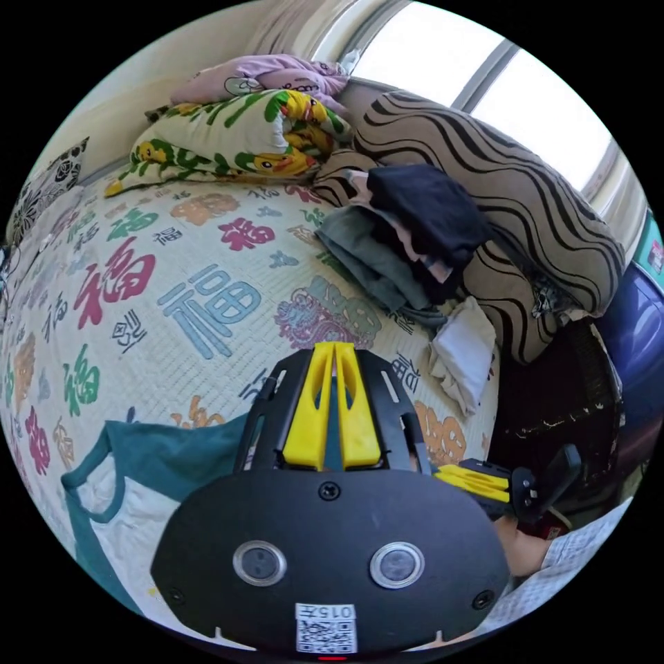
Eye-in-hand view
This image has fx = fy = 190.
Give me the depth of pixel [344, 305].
Roughly 48.2 centimetres from the viewpoint.
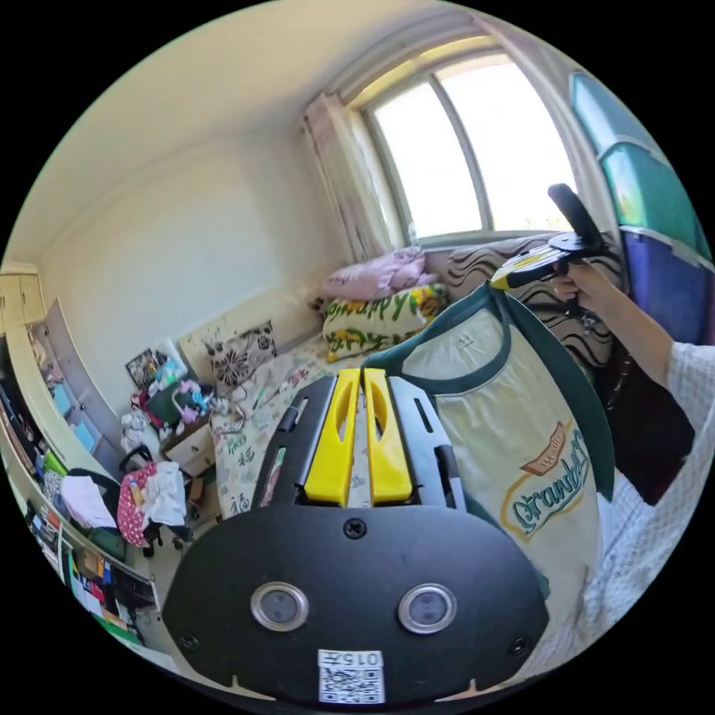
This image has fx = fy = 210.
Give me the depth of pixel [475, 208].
Roughly 144.5 centimetres from the viewpoint.
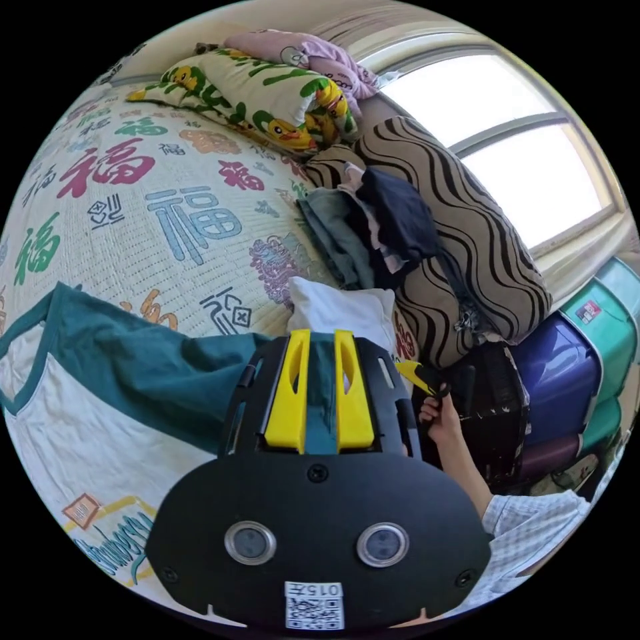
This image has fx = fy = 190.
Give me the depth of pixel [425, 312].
Roughly 84.4 centimetres from the viewpoint.
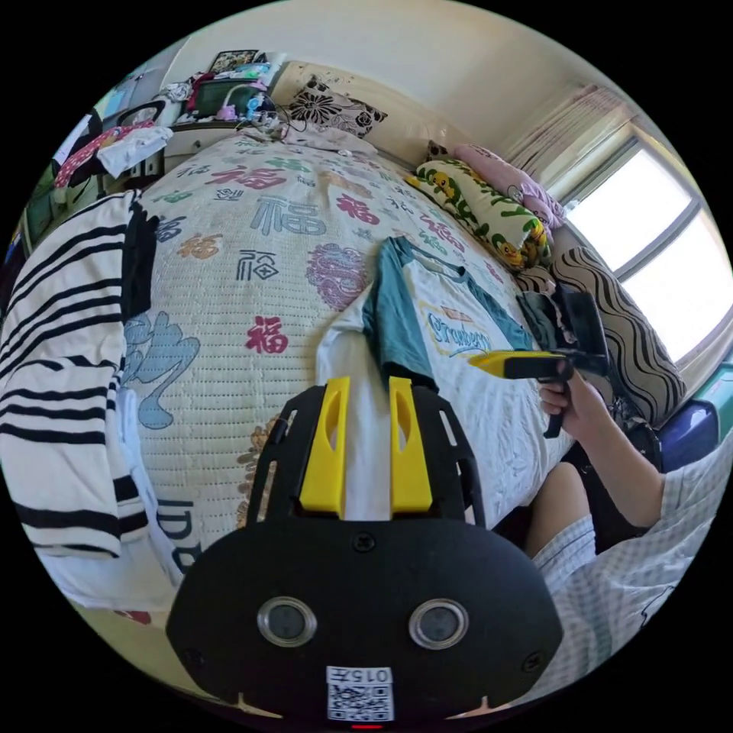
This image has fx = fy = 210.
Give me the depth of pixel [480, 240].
Roughly 127.3 centimetres from the viewpoint.
